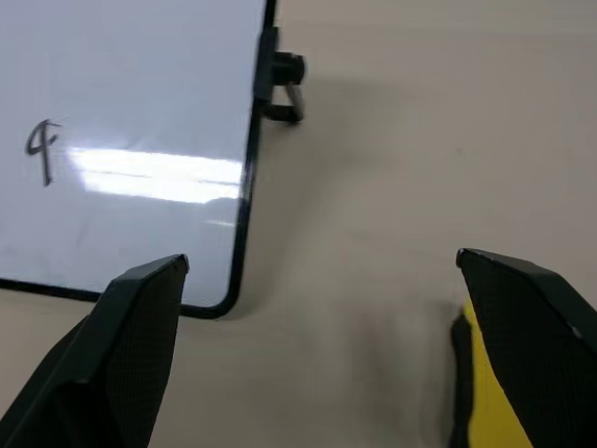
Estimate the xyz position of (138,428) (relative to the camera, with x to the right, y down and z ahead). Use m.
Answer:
(-0.028, 0.035, 0.069)

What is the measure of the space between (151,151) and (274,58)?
0.064 meters

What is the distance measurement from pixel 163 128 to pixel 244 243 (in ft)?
0.198

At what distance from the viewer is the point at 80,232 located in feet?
0.560

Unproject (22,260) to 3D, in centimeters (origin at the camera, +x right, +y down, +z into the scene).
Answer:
(-12.0, 1.6, 17.1)

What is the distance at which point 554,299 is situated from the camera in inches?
2.82

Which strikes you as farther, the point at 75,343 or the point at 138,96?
the point at 138,96

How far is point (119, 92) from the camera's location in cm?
17.4

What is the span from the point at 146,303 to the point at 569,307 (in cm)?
7.3

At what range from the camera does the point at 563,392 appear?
0.226 feet

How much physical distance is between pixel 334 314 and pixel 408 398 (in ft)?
0.150

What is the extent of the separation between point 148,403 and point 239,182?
0.107 meters

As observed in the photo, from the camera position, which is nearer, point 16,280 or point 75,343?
point 75,343

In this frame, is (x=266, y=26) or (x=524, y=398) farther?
(x=266, y=26)

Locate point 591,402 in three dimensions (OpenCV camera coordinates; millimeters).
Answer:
(44, 27, 63)

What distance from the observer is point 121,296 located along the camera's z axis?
2.80 inches

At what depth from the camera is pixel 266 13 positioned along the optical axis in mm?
172

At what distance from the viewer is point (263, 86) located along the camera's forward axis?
0.544ft

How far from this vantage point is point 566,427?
6.9cm

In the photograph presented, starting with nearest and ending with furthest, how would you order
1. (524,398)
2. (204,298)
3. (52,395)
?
(52,395) < (524,398) < (204,298)

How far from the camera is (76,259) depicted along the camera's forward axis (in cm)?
17.0

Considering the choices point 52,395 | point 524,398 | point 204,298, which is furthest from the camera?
point 204,298
